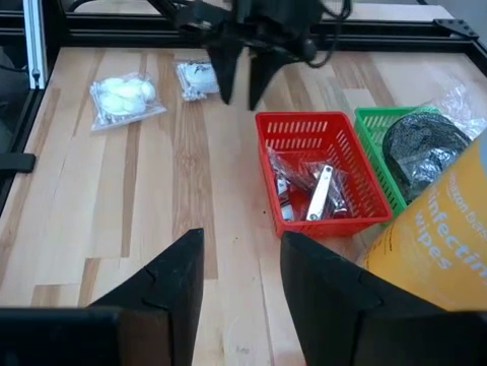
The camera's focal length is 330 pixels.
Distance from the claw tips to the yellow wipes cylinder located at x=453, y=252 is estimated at 17.6 centimeters.
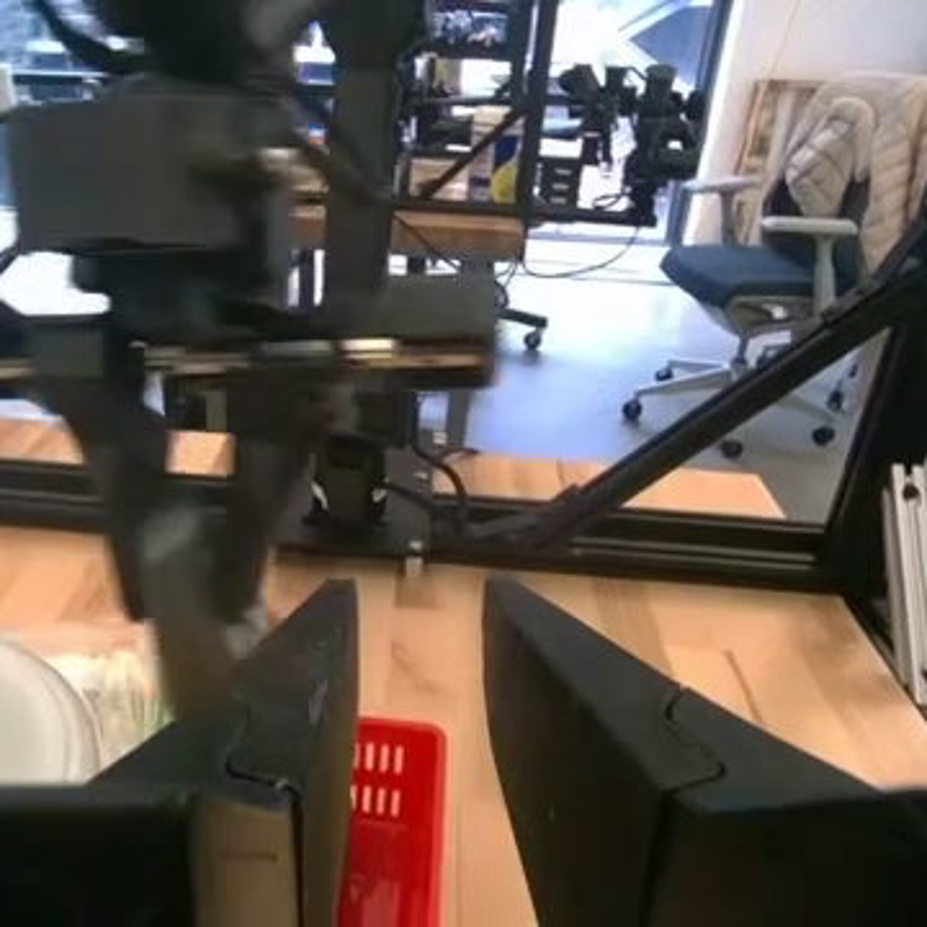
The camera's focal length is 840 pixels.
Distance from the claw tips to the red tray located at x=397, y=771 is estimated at 31.6 centimeters.
